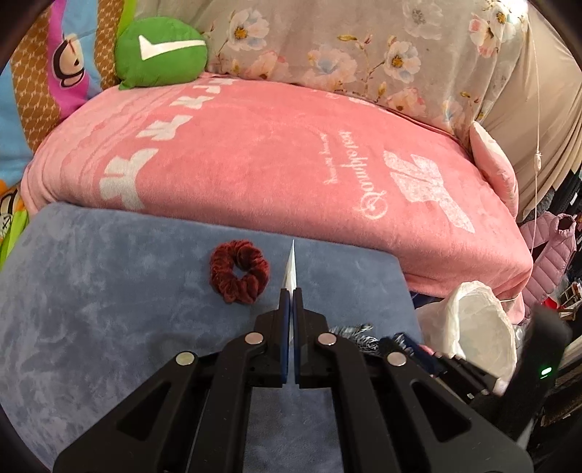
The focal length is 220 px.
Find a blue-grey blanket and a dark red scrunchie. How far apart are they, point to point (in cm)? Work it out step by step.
Blue-grey blanket: at (106, 294), depth ≈ 19.8 cm
Dark red scrunchie: at (241, 253), depth ≈ 26.0 cm
Gap across the image ≈ 17.6 cm
Depth gap = 26.0 - 19.8 = 6.2 cm
Distance = √(gap across the image² + depth gap²) = √(17.6² + 6.2²) = 18.7 cm
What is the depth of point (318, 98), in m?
0.624
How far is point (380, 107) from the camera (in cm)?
76.6
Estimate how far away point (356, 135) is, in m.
0.492
